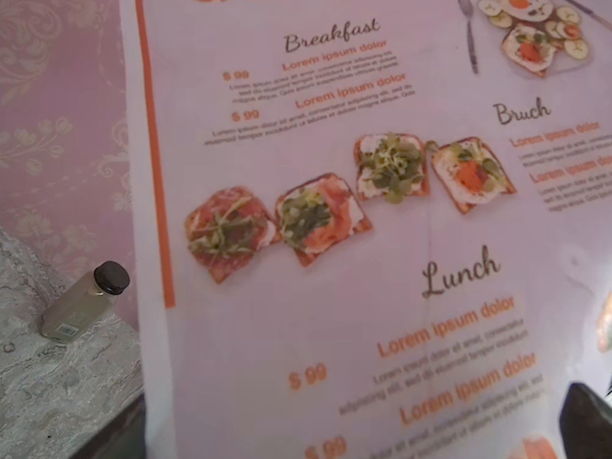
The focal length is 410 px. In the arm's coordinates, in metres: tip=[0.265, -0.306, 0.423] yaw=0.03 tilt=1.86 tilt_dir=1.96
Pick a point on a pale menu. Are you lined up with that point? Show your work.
Pale menu: pixel (409, 113)
Going straight down, the gripper lands at: (345, 423)
Gap right in the picture ≈ -0.044 m, after correcting for the viewing angle (in raw pixels, the point is right of the landing spot)
Gap up in the picture ≈ 0.040 m
Picture right, in the arm's axes = (cos(yaw), sin(yaw)) = (cos(0.03), sin(0.03)) = (1.000, 0.030)
Picture up, in the arm's axes = (-sin(yaw), cos(yaw)) = (-0.030, 1.000)
Move = gap right * picture right + gap up * picture up = -0.044 * (1.000, 0.030) + 0.040 * (-0.030, 1.000) = (-0.045, 0.039) m
Goal = tip + move = (0.265, -0.306) + (-0.045, 0.039) = (0.220, -0.267) m
Length of the move = sqrt((-0.045)^2 + 0.039^2) = 0.060 m
Lined up (within 0.02 m)? 0.060 >= 0.02, so no
